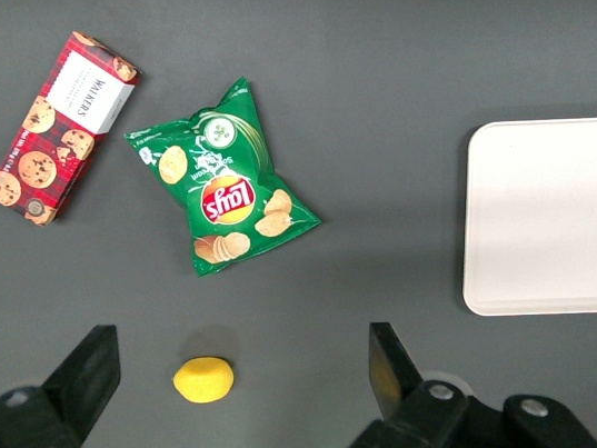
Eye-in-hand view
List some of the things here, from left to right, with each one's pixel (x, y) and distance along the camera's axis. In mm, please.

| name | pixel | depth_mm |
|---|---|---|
| yellow lemon | [200, 379] | 556 |
| green chip bag | [216, 162] | 492 |

